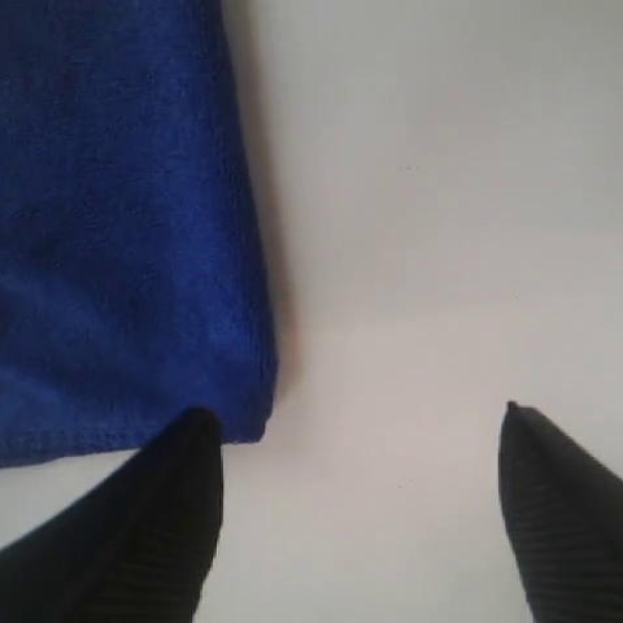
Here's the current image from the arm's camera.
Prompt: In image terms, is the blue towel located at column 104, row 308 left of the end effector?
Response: yep

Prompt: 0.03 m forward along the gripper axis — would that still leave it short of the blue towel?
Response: yep

